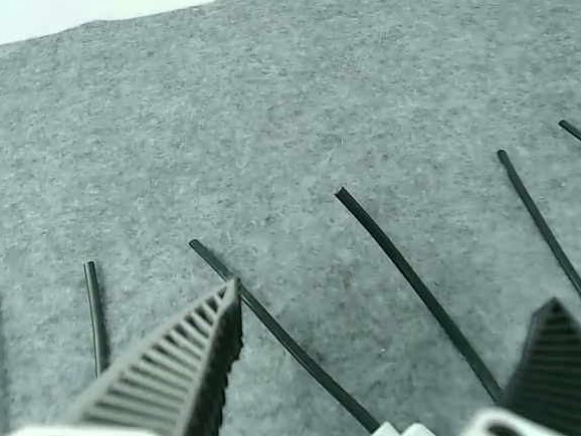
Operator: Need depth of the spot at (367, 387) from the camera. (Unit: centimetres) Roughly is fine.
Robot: Roughly 19 centimetres from the viewpoint.
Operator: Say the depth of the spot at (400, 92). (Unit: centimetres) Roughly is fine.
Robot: Somewhere near 26 centimetres.
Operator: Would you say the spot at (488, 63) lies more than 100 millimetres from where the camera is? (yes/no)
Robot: Yes
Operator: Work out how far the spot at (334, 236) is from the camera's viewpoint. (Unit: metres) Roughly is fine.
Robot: Maybe 0.22 metres.
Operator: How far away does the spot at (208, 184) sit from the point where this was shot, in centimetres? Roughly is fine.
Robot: I'd estimate 24 centimetres.
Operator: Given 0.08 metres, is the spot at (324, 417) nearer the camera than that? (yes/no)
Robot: No
